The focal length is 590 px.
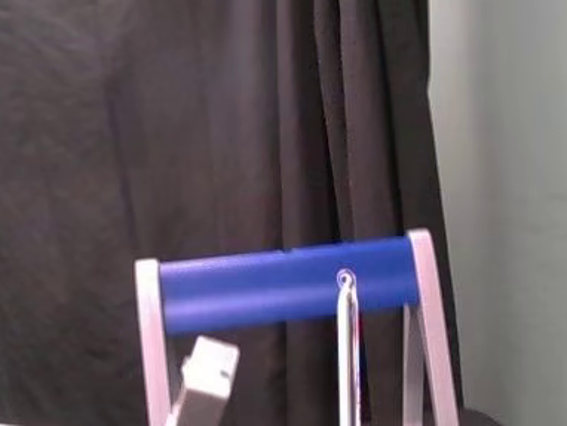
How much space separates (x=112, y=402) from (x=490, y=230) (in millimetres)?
922

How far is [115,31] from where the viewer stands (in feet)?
4.126

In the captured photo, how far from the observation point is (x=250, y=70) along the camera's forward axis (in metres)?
1.193

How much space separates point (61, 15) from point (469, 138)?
89.8 centimetres

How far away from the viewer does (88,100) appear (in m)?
1.276

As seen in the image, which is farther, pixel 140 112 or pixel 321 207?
pixel 140 112

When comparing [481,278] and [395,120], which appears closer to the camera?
[395,120]

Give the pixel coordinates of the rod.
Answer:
(346, 395)

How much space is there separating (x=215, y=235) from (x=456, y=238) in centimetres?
57.1

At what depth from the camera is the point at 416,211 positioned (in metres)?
0.927

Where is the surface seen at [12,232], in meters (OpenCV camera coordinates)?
(-0.596, 0.045, 1.317)

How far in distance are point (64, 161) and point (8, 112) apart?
158mm

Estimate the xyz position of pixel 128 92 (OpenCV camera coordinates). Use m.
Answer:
(-0.322, -0.248, 1.264)

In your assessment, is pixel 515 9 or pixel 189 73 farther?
pixel 189 73

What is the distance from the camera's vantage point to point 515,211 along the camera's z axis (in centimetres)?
112.5

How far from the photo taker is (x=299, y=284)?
57.9 cm

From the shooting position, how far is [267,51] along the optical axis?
117.8 centimetres

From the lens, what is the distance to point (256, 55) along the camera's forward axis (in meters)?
1.186
